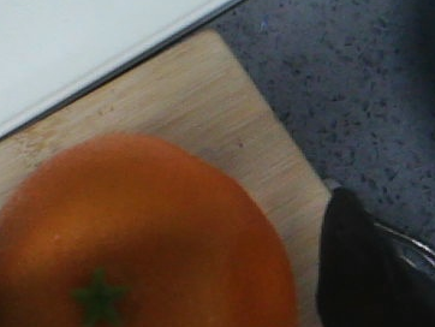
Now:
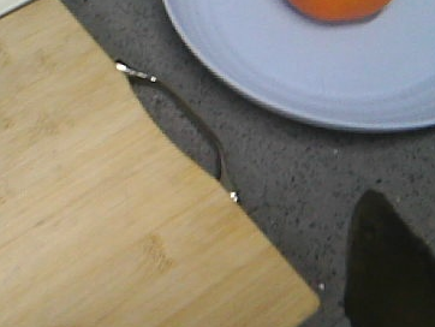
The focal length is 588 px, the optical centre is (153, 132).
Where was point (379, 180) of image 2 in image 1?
out of view
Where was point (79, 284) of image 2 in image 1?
out of view
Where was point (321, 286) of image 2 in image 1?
out of view
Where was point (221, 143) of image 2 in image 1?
out of view
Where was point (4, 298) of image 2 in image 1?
out of view
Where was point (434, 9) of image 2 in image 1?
out of view
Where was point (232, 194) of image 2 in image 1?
out of view
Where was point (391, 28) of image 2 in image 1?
out of view
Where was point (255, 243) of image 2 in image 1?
out of view
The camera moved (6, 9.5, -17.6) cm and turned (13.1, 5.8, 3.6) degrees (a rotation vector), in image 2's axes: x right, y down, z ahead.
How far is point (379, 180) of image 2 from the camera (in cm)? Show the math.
Same point in image 1: out of view, so can't triangulate
Depth ~ 31.6 cm
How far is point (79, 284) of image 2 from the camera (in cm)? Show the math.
Same point in image 1: out of view, so can't triangulate
Depth ~ 27.4 cm
